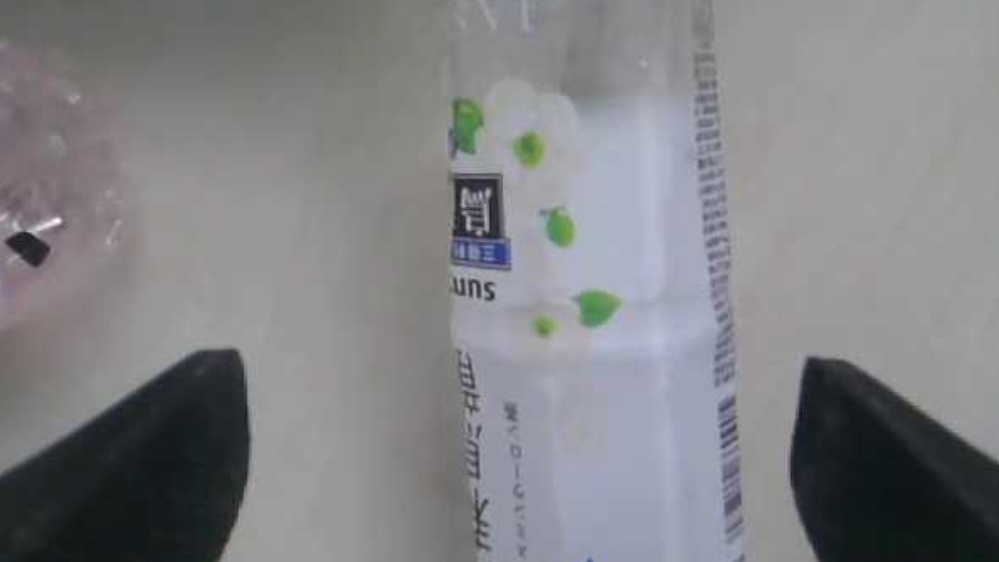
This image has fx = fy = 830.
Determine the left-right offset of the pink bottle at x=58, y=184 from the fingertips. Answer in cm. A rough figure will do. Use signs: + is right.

-10

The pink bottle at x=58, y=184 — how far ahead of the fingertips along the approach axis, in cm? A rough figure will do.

6

